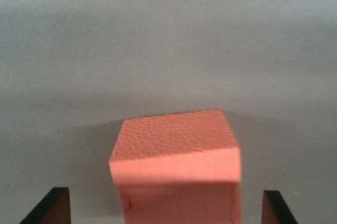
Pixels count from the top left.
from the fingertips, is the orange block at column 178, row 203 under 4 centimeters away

Yes.

